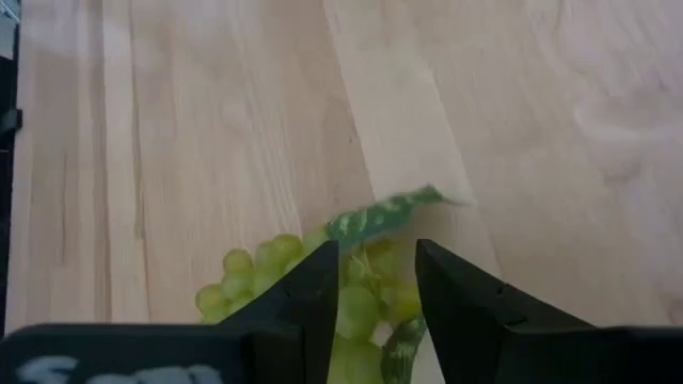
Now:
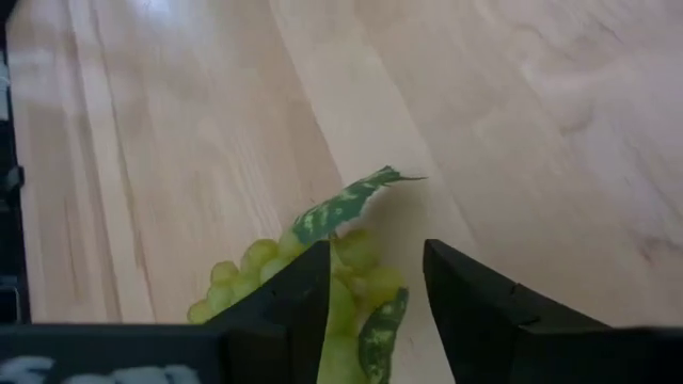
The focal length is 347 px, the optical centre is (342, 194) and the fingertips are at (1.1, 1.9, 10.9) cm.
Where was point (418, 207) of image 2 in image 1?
[448, 227]
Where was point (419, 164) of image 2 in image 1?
[456, 187]
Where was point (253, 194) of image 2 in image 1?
[275, 186]
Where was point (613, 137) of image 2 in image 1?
[655, 195]
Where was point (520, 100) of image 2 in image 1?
[567, 142]
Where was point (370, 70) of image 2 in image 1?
[419, 85]
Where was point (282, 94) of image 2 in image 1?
[321, 91]
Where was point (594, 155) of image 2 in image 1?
[634, 209]
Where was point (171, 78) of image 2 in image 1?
[202, 54]
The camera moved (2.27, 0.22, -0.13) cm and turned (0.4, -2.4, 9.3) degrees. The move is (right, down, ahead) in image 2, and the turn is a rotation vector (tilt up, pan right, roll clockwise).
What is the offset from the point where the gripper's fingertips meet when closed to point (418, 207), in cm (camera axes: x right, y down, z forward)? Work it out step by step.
Match in image 1: (448, 227)
Lens distortion: small
Corrected for the turn = (448, 227) rotated by (-0.4, 2.4, -9.3) degrees = (468, 211)
Shift in x = 468 − 418 = 50 px
Pixels from centre = 468 − 342 = 126 px
Depth = (focal length × move right − pixels from centre × move ahead) / shift = (347 × 2.27 − 126 × (-0.13)) / 50 = (787.69 − (-16.38)) / 50 = 804.07 / 50 = 16.1 cm
Right of the camera = (x − centre x) × depth / focal length = (418 − 342) × 16.1 / 347 = 3.5 cm
Down from the camera = (y − centre y) × depth / focal length = (207 − 194) × 16.1 / 347 = 0.6 cm
Offset = (right, down, depth) − fingertips = (3.5, 0.6, 16.1) − (1.1, 1.9, 10.9) = (2.4, -1.3, 5.2) cm
Between the fingers? no
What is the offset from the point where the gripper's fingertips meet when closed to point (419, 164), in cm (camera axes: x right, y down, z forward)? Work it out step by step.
Match in image 1: (456, 187)
Lens distortion: small
Corrected for the turn = (456, 187) rotated by (-0.4, 2.4, -9.3) degrees = (470, 170)
Shift in x = 470 − 419 = 51 px
Pixels from centre = 470 − 342 = 128 px
Depth = (focal length × move right − pixels from centre × move ahead) / shift = (347 × 2.27 − 128 × (-0.13)) / 51 = (787.69 − (-16.64)) / 51 = 804.33 / 51 = 15.8 cm
Right of the camera = (x − centre x) × depth / focal length = (419 − 342) × 15.8 / 347 = 3.5 cm
Down from the camera = (y − centre y) × depth / focal length = (164 − 194) × 15.8 / 347 = -1.4 cm
Offset = (right, down, depth) − fingertips = (3.5, -1.4, 15.8) − (1.1, 1.9, 10.9) = (2.4, -3.3, 4.9) cm
Between the fingers? no
